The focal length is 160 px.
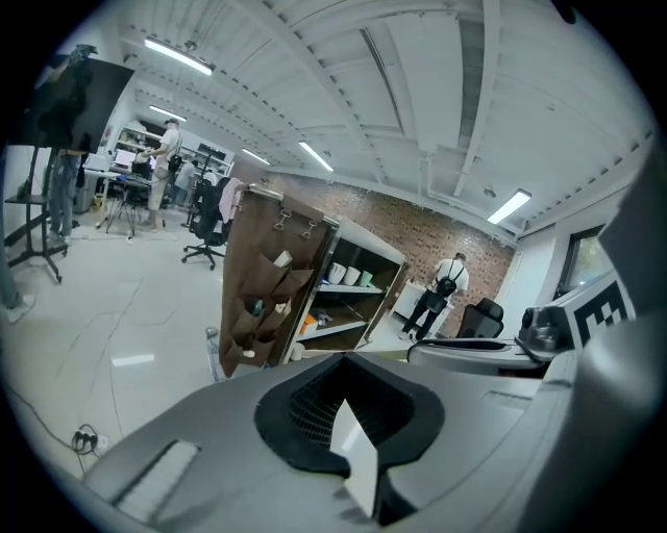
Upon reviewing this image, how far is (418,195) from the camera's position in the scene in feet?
10.093

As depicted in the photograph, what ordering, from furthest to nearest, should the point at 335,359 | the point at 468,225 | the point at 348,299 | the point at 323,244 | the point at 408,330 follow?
the point at 468,225 → the point at 408,330 → the point at 348,299 → the point at 323,244 → the point at 335,359

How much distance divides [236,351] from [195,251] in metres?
2.048

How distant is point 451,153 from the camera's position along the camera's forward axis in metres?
1.630

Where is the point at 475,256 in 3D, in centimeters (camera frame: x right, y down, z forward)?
(290.9, -24.4, 263.6)

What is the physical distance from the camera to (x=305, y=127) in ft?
8.533

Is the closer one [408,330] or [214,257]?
[214,257]

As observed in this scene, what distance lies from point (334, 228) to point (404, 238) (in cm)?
305.3

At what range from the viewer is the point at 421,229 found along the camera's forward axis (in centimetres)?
307.1

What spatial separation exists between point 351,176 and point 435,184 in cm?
204.3

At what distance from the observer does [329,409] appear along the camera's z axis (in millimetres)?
82

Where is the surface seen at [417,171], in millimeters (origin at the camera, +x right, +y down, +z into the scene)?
(1519, -1815, 2468)

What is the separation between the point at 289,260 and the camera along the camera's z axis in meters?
0.433

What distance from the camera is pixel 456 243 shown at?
9.189ft

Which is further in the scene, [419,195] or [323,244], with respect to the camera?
[419,195]

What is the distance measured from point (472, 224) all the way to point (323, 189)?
368.6cm

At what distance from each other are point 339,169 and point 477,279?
13.964ft

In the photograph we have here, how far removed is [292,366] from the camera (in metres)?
0.084

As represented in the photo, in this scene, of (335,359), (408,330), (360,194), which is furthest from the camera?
(360,194)

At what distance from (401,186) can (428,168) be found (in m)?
1.294

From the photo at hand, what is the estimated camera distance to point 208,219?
1.505 meters

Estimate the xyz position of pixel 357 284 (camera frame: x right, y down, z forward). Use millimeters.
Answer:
(137, 102, 958)

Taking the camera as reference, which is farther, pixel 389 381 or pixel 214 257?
pixel 214 257
